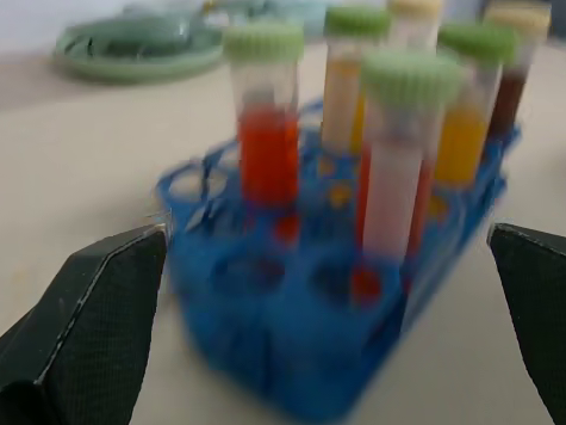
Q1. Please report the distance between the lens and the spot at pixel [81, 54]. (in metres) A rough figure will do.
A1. 0.53 m.

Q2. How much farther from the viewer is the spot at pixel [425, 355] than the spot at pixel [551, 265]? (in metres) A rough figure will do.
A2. 0.12 m.

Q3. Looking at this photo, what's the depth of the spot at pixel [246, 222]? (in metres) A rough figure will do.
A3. 0.21 m.

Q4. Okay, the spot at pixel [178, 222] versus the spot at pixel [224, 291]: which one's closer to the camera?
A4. The spot at pixel [224, 291].

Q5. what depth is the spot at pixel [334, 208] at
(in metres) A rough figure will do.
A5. 0.22 m.

